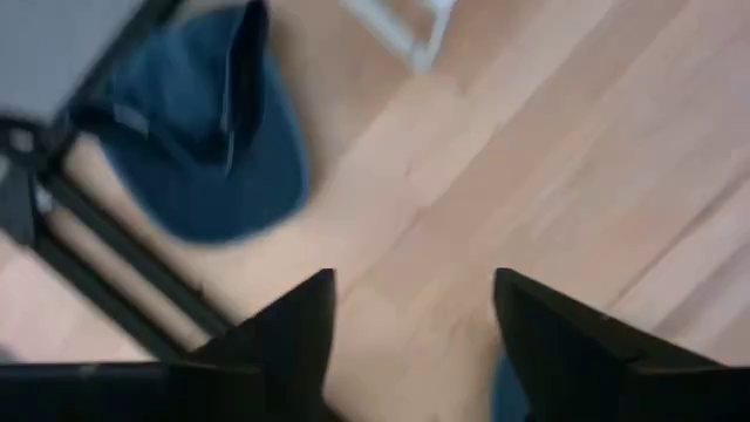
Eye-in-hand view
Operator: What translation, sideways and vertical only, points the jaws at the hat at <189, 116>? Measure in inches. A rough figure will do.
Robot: left 7 inches, up 1 inch
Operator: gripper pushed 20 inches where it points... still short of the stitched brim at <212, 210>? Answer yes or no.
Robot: no
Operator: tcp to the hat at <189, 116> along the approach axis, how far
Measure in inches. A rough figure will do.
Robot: 10 inches
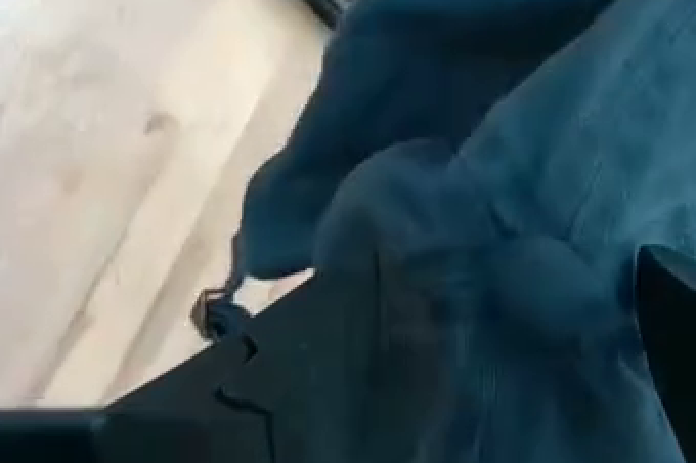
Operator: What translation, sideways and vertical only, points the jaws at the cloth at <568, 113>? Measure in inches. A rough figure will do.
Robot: right 0 inches, up 1 inch
